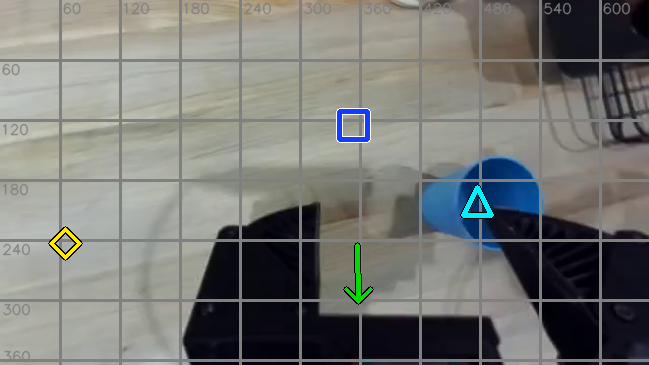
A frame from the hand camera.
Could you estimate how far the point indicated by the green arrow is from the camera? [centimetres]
Approximately 38.2 cm.

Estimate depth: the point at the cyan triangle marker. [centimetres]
Estimated at 37.2 cm.

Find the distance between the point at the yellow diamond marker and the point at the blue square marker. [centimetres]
~30.7 cm

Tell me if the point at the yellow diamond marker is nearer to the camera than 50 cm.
Yes.

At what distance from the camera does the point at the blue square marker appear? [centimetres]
I'd say 39.4 cm.

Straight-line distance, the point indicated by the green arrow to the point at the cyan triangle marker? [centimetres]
Straight line: 15.8 cm.

